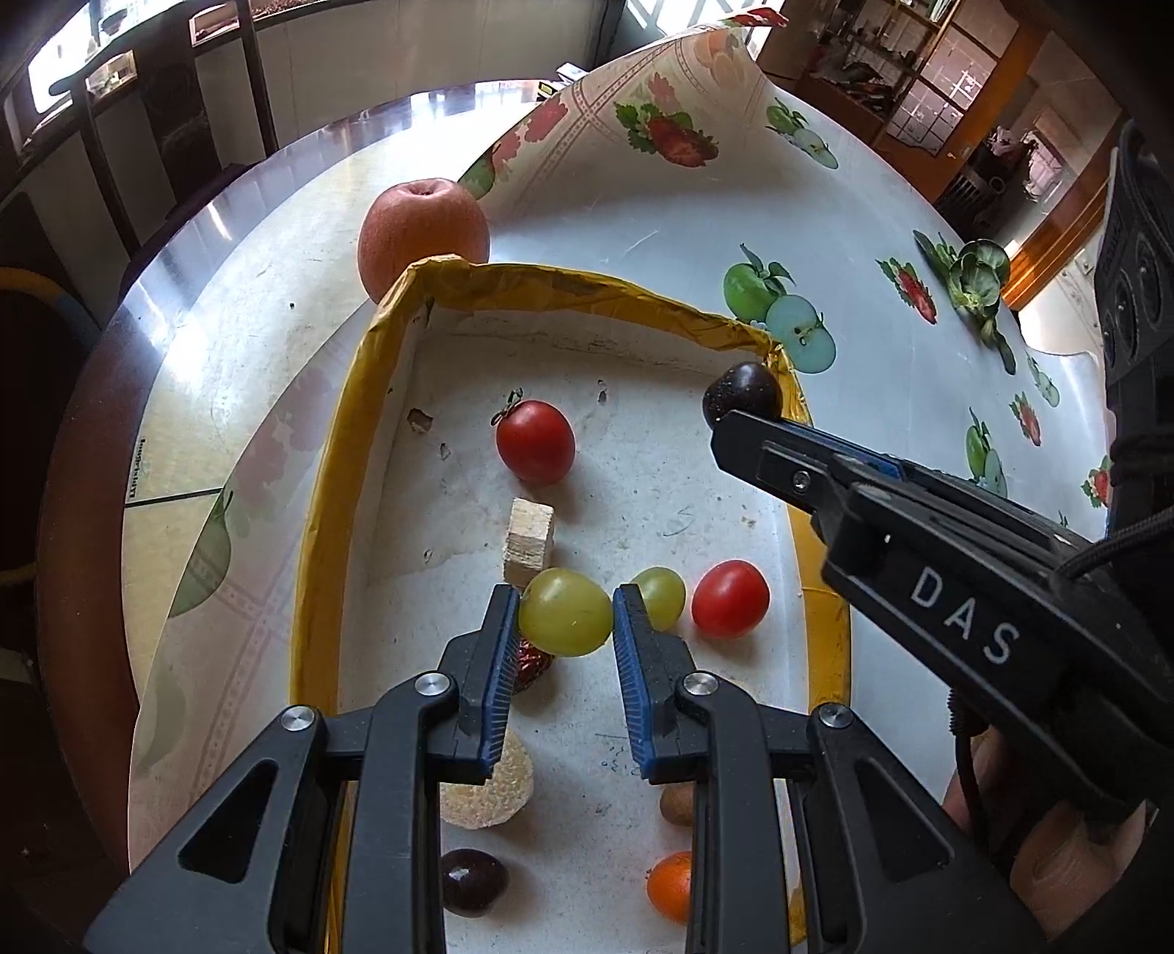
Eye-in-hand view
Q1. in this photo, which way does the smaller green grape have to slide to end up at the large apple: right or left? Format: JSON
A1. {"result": "left"}

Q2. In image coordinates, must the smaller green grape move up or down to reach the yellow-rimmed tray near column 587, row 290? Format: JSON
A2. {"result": "up"}

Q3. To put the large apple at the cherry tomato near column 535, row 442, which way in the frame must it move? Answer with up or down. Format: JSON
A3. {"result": "down"}

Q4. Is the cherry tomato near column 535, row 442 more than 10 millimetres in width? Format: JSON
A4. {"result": true}

